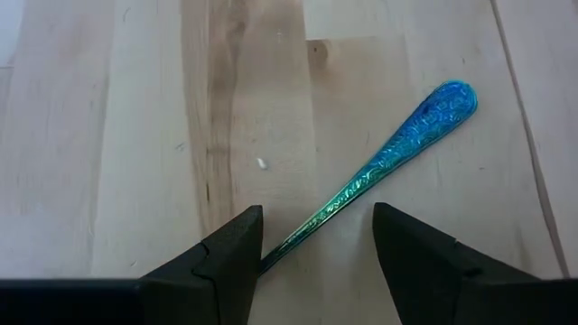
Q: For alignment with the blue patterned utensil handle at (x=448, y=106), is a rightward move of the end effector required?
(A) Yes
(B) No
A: A
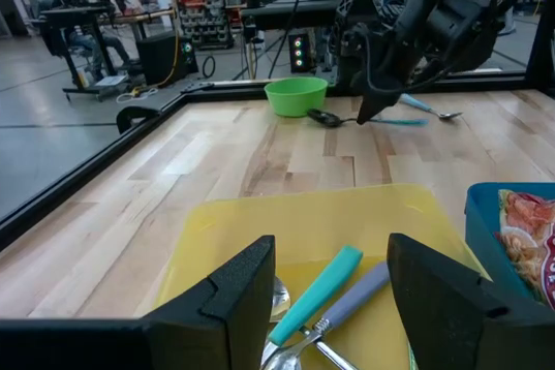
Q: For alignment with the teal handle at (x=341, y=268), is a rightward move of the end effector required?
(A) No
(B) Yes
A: B
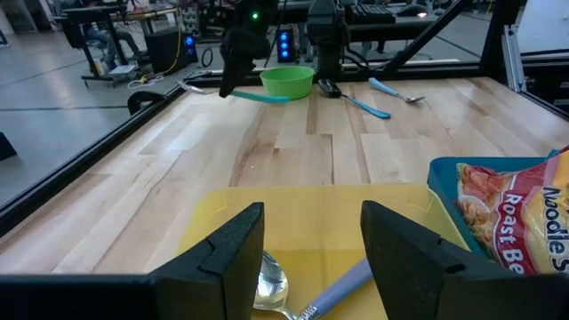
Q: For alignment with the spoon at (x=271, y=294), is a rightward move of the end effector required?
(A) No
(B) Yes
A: A
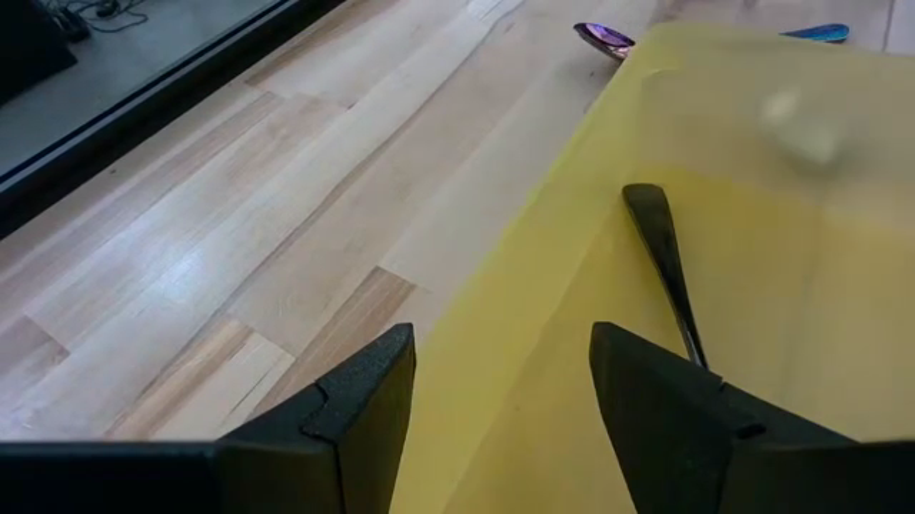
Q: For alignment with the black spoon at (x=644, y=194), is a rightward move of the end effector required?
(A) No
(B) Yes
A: B
